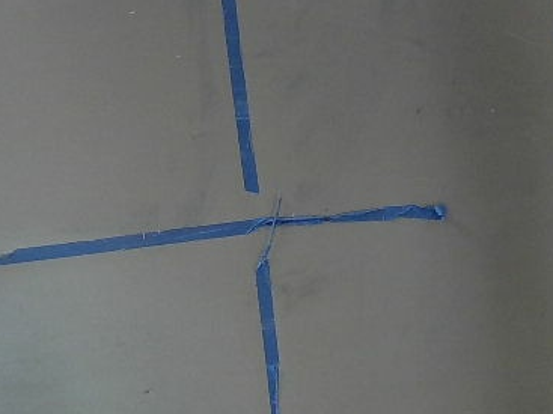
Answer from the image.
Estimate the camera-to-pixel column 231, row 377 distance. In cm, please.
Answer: approx. 49.8 cm
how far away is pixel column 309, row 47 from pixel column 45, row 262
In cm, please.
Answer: approx. 24.1 cm
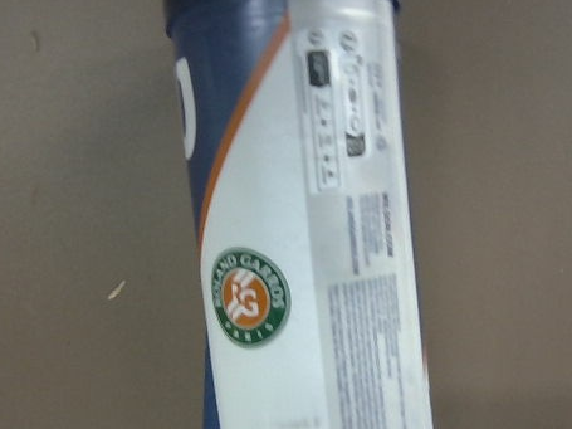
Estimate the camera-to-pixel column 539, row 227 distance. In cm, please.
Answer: approx. 24.4 cm
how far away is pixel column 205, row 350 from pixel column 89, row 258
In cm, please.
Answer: approx. 6.0 cm
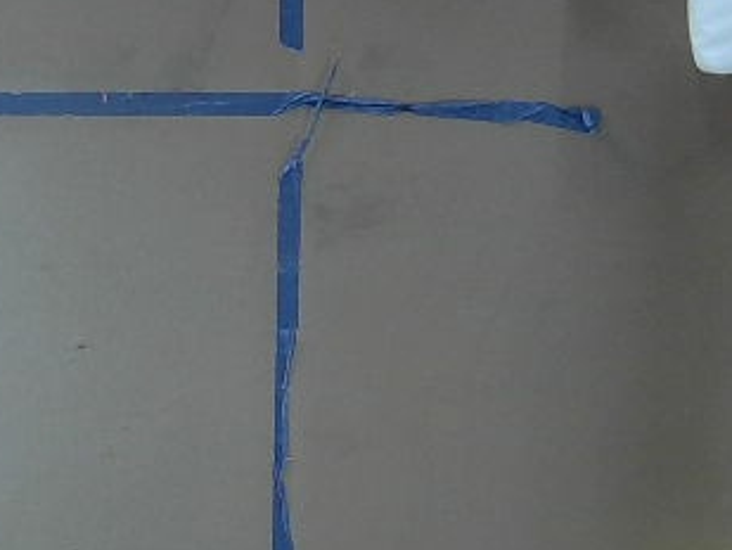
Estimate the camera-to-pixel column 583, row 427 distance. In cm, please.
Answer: approx. 52.3 cm
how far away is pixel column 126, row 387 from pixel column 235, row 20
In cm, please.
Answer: approx. 17.1 cm
